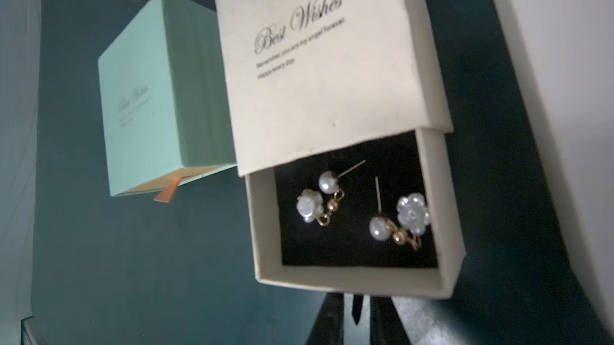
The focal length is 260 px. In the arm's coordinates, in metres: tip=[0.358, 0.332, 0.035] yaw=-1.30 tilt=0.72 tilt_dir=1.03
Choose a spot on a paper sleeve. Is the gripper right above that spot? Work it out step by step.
Paper sleeve: at (323, 45)
Where the gripper would land: (384, 276)
Offset right in the picture ≈ -0.006 m
Offset up in the picture ≈ 0.085 m
Picture right, in the arm's axes = (cos(yaw), sin(yaw)) = (cos(-1.30), sin(-1.30)) = (0.267, -0.964)
Picture up, in the arm's axes = (-sin(yaw), cos(yaw)) = (0.964, 0.267)
Move = offset right × picture right + offset up × picture up = -0.006 × (0.267, -0.964) + 0.085 × (0.964, 0.267) = (0.080, 0.028) m
Goal = tip + move = (0.358, 0.332) + (0.080, 0.028) = (0.438, 0.360) m
Length of the move = √(0.080² + 0.028²) = 0.085 m
Lined up (within 0.02 m)? 0.085 ≥ 0.02, so no
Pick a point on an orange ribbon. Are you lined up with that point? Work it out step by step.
Orange ribbon: at (169, 193)
Where the gripper would land: (384, 276)
Offset right in the picture ≈ -0.135 m
Offset up in the picture ≈ 0.028 m
Picture right, in the arm's axes = (cos(yaw), sin(yaw)) = (cos(-1.30), sin(-1.30)) = (0.267, -0.964)
Picture up, in the arm's axes = (-sin(yaw), cos(yaw)) = (0.964, 0.267)
Move = offset right × picture right + offset up × picture up = -0.135 × (0.267, -0.964) + 0.028 × (0.964, 0.267) = (-0.009, 0.138) m
Goal = tip + move = (0.358, 0.332) + (-0.009, 0.138) = (0.349, 0.470) m
Length of the move = √((-0.009)² + 0.138²) = 0.138 m
Lined up (within 0.02 m)? 0.138 ≥ 0.02, so no
